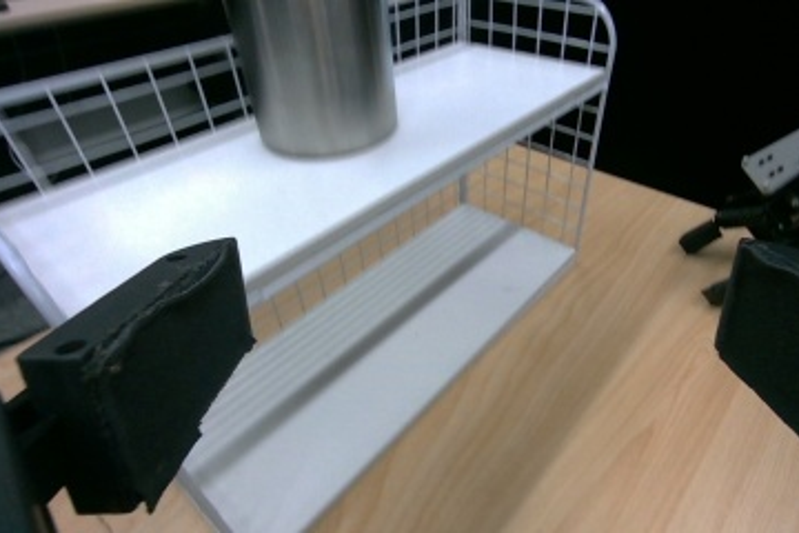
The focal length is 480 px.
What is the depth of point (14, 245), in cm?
22.9
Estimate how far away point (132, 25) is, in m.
1.68
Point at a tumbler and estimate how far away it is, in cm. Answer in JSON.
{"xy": [311, 69], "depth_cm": 24.5}
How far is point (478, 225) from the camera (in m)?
0.56
